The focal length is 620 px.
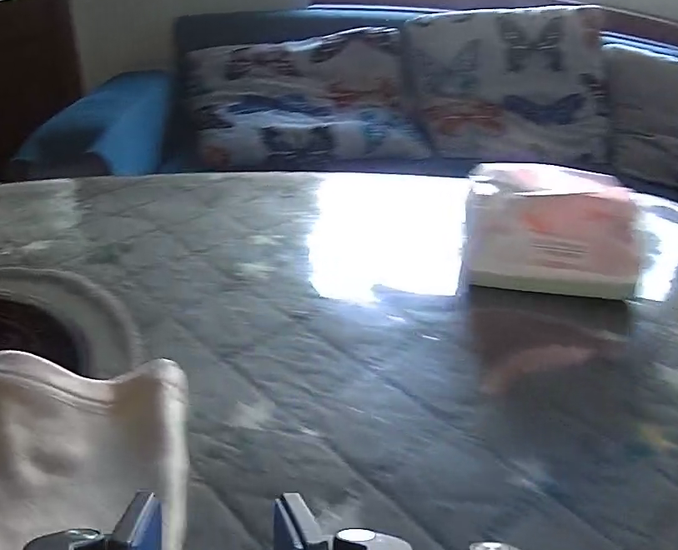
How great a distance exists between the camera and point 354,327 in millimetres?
345

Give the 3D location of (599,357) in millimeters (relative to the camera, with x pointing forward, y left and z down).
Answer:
(328, -149, 42)

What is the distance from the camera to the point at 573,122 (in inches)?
68.00

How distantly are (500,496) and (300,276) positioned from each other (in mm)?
203

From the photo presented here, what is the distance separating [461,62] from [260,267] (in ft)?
4.94

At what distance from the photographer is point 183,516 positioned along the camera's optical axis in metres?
0.22

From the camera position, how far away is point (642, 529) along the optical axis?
22.2 cm

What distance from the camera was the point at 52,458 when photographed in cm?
23.5

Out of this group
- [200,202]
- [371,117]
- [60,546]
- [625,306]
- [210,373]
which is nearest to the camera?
[60,546]

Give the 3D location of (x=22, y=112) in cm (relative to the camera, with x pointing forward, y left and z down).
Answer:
(210.7, 118.0, -66.7)

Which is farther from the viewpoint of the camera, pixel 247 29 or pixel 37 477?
pixel 247 29

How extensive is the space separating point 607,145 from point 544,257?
160.0cm

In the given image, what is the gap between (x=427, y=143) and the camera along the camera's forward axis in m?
1.70

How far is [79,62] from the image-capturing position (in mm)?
1889

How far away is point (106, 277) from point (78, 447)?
0.560 feet

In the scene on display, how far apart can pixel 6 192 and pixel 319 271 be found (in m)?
0.35

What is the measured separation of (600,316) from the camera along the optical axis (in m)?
0.37

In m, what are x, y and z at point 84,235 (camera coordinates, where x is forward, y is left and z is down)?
(0.449, 0.194, -0.034)

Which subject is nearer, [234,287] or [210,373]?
[210,373]

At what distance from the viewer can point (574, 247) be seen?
368mm

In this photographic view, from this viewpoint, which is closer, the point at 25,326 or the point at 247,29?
the point at 25,326

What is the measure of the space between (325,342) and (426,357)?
0.06m

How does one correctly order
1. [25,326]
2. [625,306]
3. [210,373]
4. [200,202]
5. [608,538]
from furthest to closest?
[200,202] → [625,306] → [25,326] → [210,373] → [608,538]
